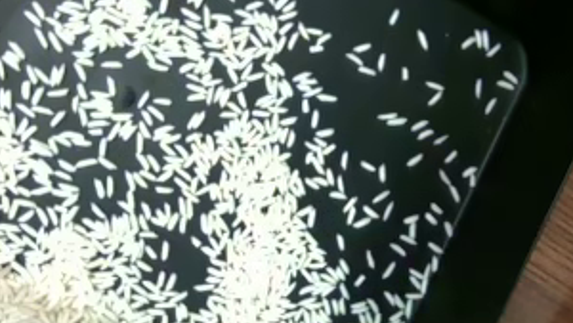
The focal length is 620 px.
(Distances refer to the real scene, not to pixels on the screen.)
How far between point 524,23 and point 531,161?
0.160 feet

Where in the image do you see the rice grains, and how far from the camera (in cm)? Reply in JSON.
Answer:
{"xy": [86, 159], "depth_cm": 20.8}

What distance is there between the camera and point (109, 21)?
20.7 cm

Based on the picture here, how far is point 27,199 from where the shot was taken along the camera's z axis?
20.6 cm

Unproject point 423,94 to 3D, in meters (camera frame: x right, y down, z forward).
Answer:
(0.049, -0.023, 0.217)

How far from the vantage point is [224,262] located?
213mm

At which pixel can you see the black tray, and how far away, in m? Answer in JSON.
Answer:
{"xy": [545, 104], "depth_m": 0.210}

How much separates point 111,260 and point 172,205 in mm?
27

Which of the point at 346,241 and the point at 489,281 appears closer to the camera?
the point at 489,281

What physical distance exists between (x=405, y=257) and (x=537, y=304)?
0.192ft

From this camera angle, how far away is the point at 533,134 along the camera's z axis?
20.9 cm

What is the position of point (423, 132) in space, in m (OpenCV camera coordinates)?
(0.049, -0.010, 0.218)

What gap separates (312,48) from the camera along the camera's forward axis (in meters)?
0.213

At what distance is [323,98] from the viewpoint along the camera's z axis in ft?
0.703

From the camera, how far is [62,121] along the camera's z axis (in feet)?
0.678

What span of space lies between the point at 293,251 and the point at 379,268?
0.032 metres

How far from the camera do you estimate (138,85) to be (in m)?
0.208

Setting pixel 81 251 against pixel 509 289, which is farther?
pixel 81 251
